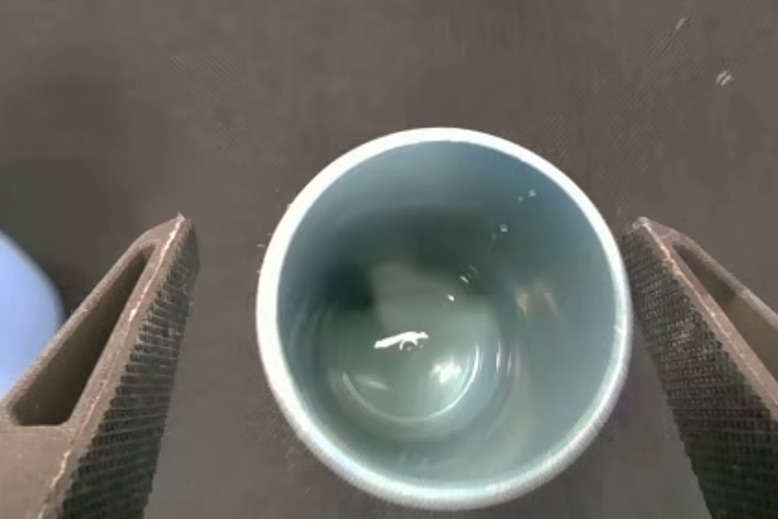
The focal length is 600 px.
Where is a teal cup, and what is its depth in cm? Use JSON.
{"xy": [445, 314], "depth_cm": 19.0}
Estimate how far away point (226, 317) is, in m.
0.217
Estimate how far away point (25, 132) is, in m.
0.240
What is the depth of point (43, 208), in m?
0.231
